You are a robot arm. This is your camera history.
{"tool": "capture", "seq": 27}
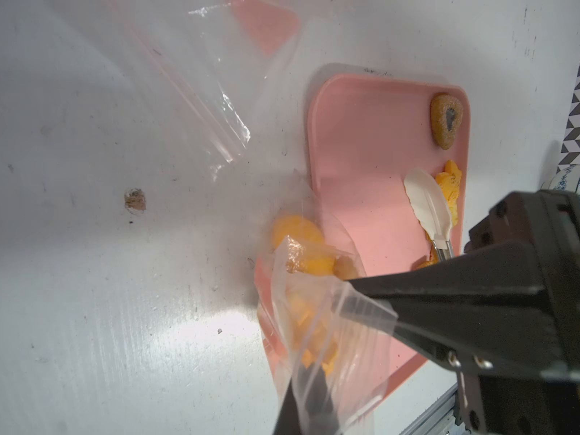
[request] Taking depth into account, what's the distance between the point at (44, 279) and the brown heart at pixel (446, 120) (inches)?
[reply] 14.0
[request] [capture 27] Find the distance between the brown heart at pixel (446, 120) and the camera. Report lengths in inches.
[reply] 10.7
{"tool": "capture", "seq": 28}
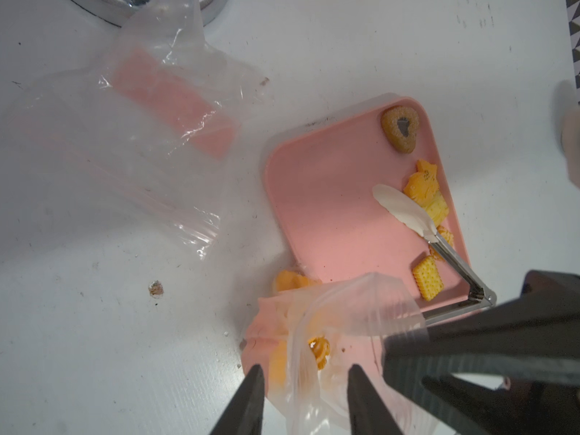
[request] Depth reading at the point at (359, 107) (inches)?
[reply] 8.7
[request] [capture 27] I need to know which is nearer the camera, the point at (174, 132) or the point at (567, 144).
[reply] point at (174, 132)
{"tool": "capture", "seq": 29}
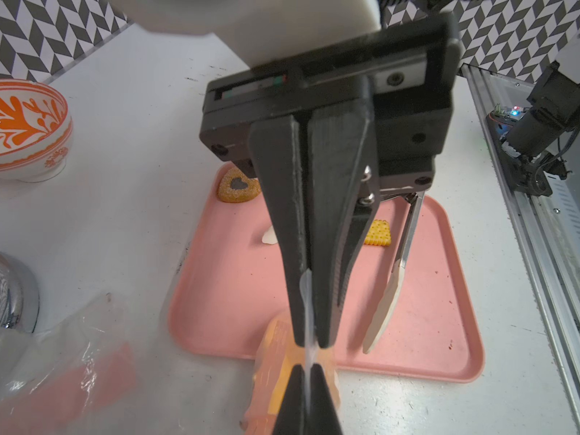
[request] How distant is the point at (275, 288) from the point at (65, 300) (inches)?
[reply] 7.6
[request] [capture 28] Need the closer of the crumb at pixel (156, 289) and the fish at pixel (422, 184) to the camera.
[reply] crumb
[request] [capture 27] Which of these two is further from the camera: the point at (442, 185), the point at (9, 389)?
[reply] point at (442, 185)
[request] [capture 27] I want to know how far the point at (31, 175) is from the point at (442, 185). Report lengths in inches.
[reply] 13.5
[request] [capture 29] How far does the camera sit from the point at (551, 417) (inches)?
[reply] 8.8
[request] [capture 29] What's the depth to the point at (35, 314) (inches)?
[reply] 8.2
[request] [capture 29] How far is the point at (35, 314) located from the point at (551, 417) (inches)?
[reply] 19.2
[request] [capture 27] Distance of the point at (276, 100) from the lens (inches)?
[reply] 7.0
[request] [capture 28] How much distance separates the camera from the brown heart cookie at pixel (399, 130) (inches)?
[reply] 9.5
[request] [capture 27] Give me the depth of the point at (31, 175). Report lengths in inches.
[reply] 4.7
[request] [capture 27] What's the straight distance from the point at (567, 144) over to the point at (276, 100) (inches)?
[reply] 26.9
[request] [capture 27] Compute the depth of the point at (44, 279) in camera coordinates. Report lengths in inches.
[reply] 4.9
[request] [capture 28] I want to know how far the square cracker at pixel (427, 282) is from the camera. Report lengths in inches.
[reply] 11.1
